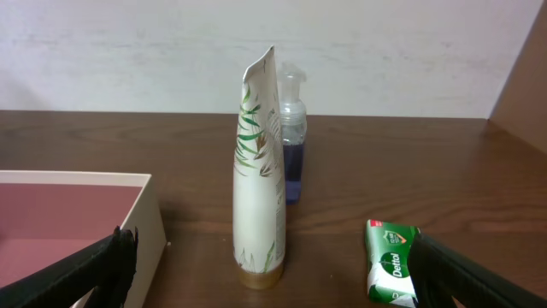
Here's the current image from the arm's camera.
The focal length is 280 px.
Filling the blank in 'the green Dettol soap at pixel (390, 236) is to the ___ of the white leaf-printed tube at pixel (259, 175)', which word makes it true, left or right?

Right.

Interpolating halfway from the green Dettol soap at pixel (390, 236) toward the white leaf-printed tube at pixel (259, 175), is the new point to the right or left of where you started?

Left.

